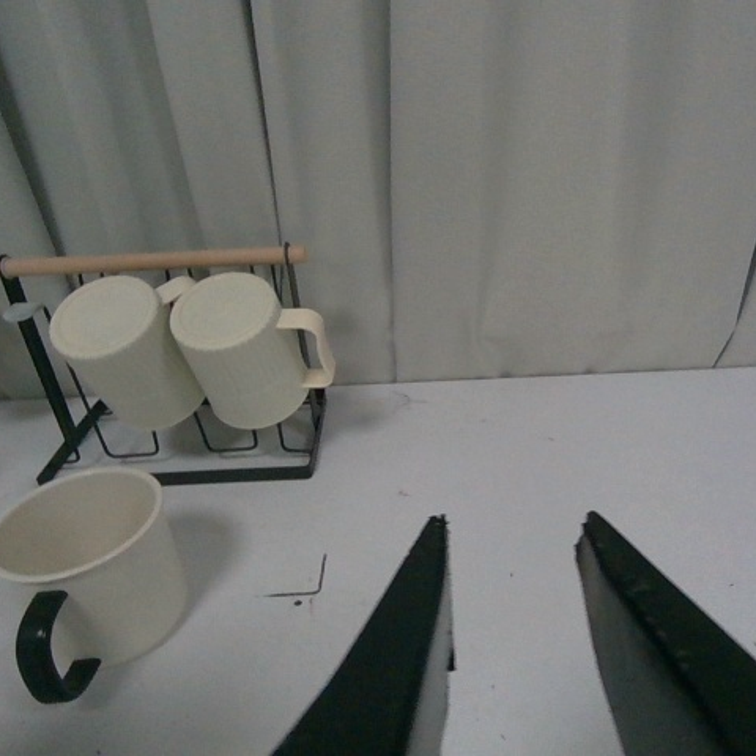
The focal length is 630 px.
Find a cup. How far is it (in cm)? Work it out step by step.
Location: (85, 547)
Opposite edges: (59, 480), (116, 664)
Size in pixels = √((116 - 59)² + (664 - 480)²) = 193 px
Real size ≈ 11.8 cm
Distance = focal length × real size / size in pixels = 630 × 11.8 / 193 = 38.5 cm
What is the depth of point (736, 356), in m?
0.655
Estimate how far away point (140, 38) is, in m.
0.462
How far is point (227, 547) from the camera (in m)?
0.460
